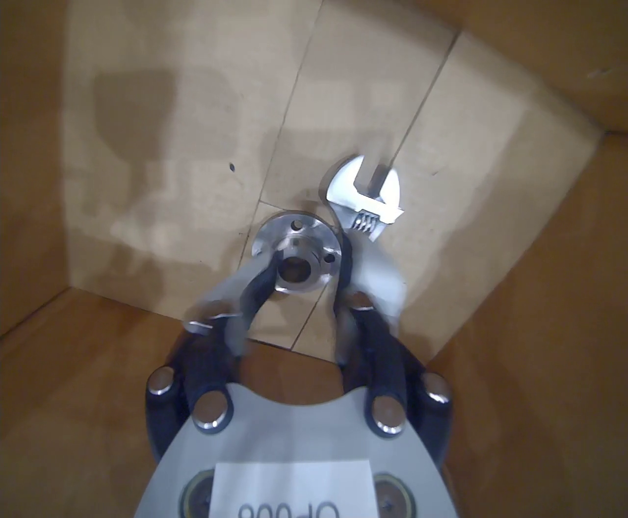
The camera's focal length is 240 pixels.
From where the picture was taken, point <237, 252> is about 14.2 cm away.
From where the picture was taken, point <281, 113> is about 10.8 cm away.
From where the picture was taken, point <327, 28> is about 9.3 cm away.
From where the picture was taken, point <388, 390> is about 6.2 cm away.
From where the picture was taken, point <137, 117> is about 10.9 cm away.
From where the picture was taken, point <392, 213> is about 12.3 cm away.
